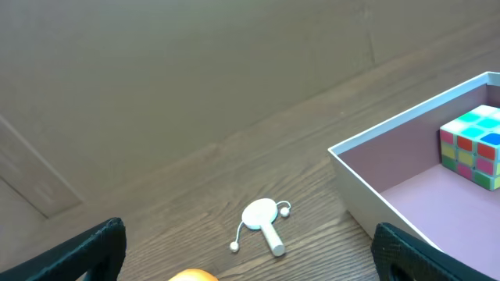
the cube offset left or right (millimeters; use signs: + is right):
216
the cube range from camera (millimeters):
247
